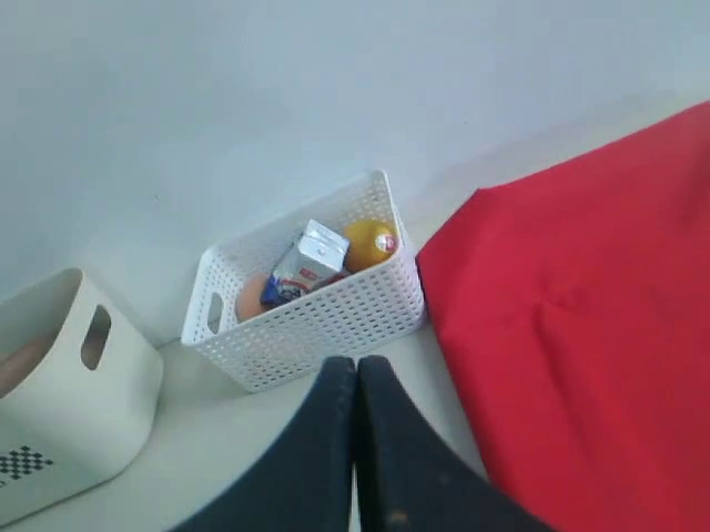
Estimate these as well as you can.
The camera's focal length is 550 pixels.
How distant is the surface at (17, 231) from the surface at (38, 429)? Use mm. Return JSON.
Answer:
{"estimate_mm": 201}
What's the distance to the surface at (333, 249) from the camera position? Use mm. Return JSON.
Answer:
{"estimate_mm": 509}
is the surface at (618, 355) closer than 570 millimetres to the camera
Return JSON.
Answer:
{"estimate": true}
